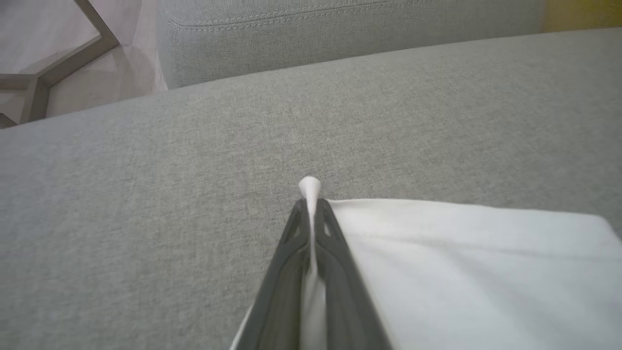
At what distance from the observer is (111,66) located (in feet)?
2.401

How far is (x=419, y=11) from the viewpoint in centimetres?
28.3

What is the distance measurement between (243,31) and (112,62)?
2.558 ft

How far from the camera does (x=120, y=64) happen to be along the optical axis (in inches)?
28.86

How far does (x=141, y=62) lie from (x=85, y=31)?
343 mm

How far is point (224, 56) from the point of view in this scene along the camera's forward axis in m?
0.268

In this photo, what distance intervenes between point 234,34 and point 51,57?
2.890 ft

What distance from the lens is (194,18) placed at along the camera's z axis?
0.820 feet

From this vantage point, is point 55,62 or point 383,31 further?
point 55,62

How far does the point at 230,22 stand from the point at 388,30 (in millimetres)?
185

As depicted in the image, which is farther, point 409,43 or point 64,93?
point 64,93

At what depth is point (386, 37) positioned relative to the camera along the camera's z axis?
0.951 feet

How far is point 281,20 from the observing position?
259 millimetres

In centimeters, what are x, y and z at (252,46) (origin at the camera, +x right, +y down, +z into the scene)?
(-6.6, -15.8, 26.7)

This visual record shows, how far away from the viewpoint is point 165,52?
0.277 metres

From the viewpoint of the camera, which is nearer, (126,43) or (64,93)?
(64,93)

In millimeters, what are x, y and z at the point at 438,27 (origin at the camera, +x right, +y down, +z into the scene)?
(163, -202, 297)

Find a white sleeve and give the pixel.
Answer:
(460,272)
